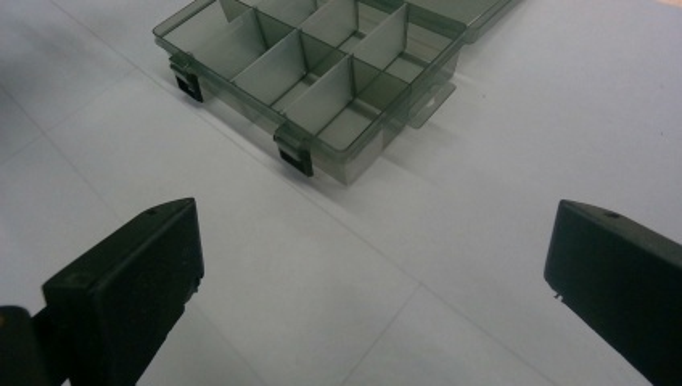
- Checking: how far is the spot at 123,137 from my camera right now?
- 0.27 m.
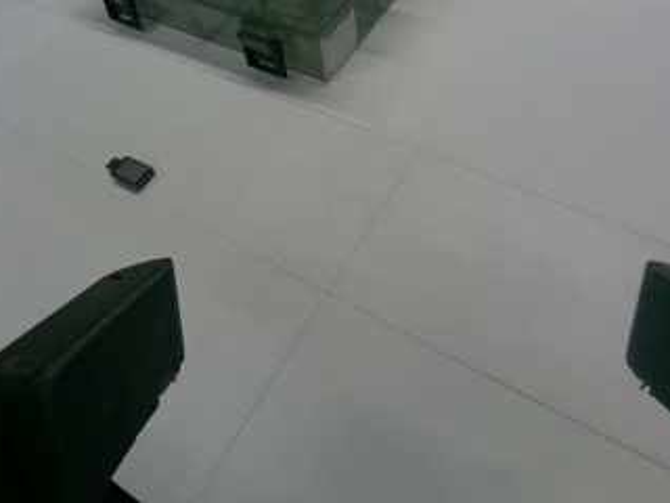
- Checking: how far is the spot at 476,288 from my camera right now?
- 0.20 m.
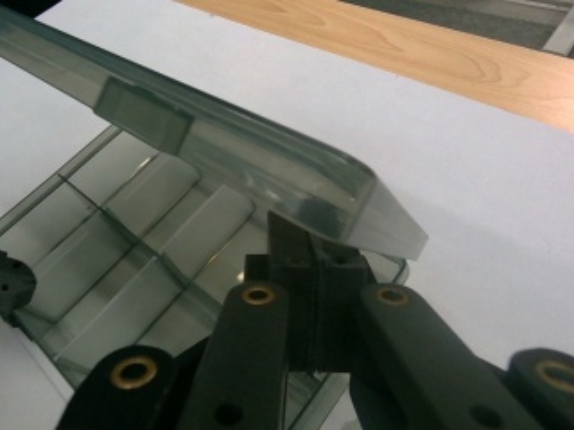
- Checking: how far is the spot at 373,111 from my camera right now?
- 0.28 m.
